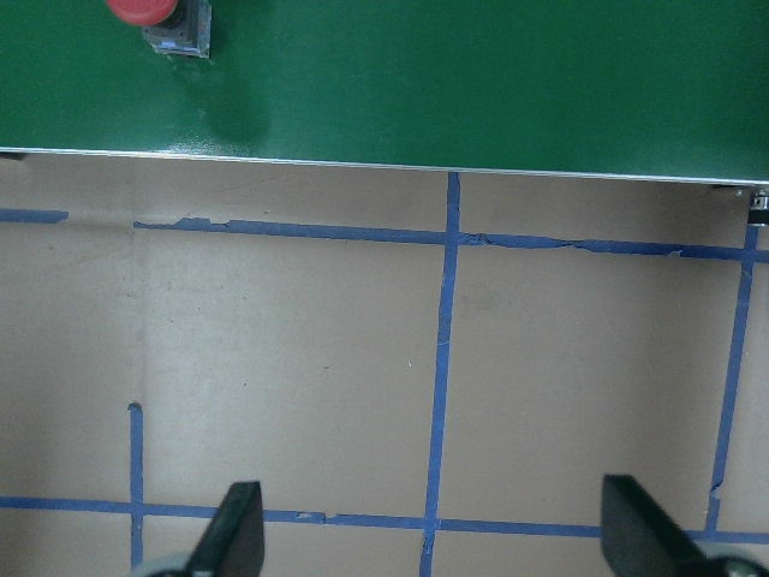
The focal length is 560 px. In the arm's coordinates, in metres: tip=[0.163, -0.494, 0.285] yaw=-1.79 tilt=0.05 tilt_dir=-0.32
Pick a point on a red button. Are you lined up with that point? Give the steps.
Red button: at (145, 17)
Where the gripper would land: (401, 339)
Error right in the picture ≈ -0.134 m
Error up in the picture ≈ 0.194 m
Picture right, in the arm's axes = (cos(yaw), sin(yaw)) = (cos(-1.79), sin(-1.79)) = (-0.217, -0.976)
Picture up, in the arm's axes = (-sin(yaw), cos(yaw)) = (0.976, -0.217)
Move = error right × picture right + error up × picture up = -0.134 × (-0.217, -0.976) + 0.194 × (0.976, -0.217) = (0.218, 0.089) m
Target = tip + move = (0.163, -0.494) + (0.218, 0.089) = (0.381, -0.405) m
Distance to move = √(0.218² + 0.089²) = 0.235 m
Lined up (within 0.02 m)? 0.235 ≥ 0.02, so no
